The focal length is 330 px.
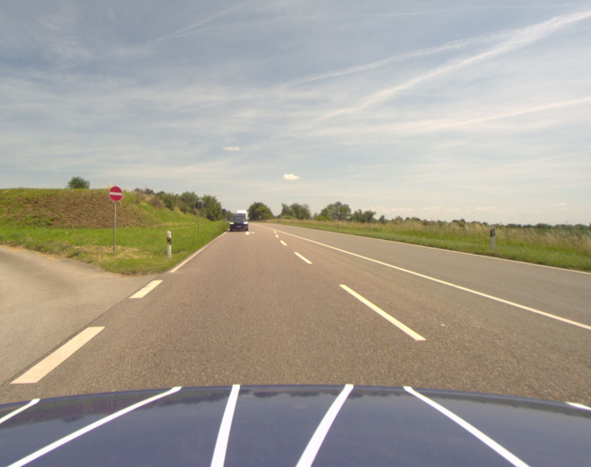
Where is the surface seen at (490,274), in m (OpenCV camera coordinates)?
(4.82, 1.02, 9.66)

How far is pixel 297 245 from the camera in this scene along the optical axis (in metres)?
17.3

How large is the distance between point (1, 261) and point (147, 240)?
23.4 feet

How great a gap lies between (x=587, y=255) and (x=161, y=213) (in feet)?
95.4

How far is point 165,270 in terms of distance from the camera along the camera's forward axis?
9.83 meters

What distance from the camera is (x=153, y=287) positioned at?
296 inches

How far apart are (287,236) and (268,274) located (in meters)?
14.5

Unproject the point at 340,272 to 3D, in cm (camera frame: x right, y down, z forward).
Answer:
(115, 106, 979)

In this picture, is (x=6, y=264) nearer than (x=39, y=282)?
No

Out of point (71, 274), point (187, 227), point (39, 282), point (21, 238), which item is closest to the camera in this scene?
point (39, 282)

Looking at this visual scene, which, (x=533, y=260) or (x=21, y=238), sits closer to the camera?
(x=533, y=260)

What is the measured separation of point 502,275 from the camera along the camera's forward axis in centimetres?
962

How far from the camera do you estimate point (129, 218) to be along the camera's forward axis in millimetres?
24856

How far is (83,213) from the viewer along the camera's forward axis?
75.2 feet

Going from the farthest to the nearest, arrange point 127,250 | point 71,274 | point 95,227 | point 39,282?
point 95,227
point 127,250
point 71,274
point 39,282

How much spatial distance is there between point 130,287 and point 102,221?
18.5 metres

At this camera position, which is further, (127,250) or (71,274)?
(127,250)

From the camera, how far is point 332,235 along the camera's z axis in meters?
25.2

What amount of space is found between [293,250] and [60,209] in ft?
63.3

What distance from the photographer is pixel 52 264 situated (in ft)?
35.0

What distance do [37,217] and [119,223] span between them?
5.57 m

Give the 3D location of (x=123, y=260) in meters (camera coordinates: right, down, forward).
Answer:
(-6.33, 1.00, 11.34)

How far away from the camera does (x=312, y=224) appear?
44268mm
